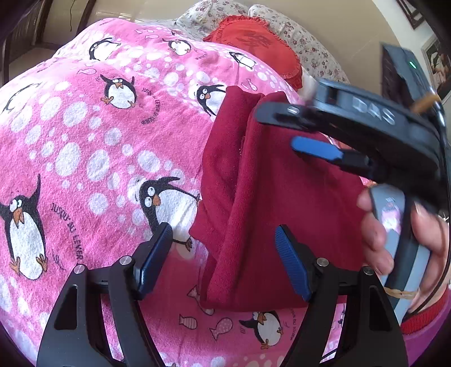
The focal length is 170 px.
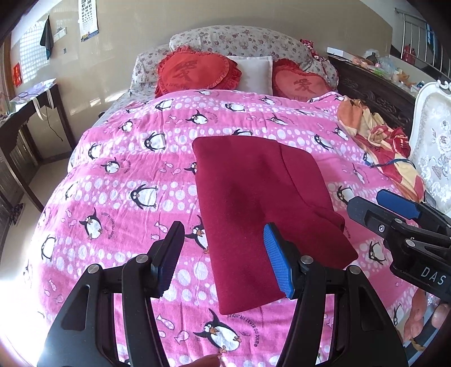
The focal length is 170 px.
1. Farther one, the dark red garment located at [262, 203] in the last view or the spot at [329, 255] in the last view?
The dark red garment located at [262, 203] in the last view sits farther back.
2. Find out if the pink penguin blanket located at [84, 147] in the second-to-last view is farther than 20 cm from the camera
Nope.
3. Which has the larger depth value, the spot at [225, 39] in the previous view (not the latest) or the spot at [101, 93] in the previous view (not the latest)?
The spot at [225, 39] in the previous view (not the latest) is the more distant one.
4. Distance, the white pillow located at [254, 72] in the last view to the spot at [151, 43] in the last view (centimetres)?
Best guess: 77.8 cm.
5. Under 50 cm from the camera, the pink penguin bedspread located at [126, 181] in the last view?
Yep.
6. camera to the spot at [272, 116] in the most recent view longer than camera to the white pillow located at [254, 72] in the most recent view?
Nope.
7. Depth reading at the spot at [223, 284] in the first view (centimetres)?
Somewhere near 9.1 cm.
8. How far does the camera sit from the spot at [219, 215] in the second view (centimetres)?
About 19.1 cm from the camera.
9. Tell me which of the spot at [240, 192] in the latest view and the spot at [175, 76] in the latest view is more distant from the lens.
It would be the spot at [175, 76] in the latest view.
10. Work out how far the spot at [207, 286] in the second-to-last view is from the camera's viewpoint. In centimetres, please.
Estimated at 10.8 cm.
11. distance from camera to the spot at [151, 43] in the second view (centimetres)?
That's 82.9 cm.
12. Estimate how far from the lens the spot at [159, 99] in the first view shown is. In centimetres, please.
The depth is 15.1 cm.
